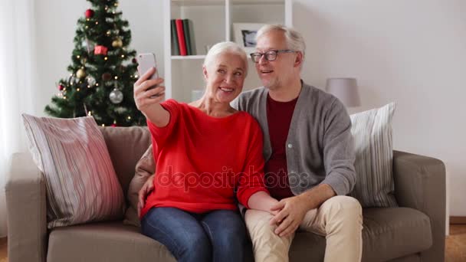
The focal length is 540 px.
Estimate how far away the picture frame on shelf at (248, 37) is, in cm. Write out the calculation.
Edges: (248, 22), (248, 57)
Real size: about 23.4 cm
Apparent size = 57 - 22 = 35 px
Depth = focal length * real size / apparent size = 540 * 23.4 / 35 = 361.0 cm
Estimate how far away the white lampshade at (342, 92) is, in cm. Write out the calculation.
Edges: (326, 90), (358, 90)
Real size: about 21.7 cm
Apparent size = 358 - 326 = 32 px
Depth = focal length * real size / apparent size = 540 * 21.7 / 32 = 366.2 cm
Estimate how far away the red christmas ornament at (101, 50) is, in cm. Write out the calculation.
Edges: (93, 50), (107, 50)
Real size: about 9.2 cm
Apparent size = 107 - 93 = 14 px
Depth = focal length * real size / apparent size = 540 * 9.2 / 14 = 354.9 cm
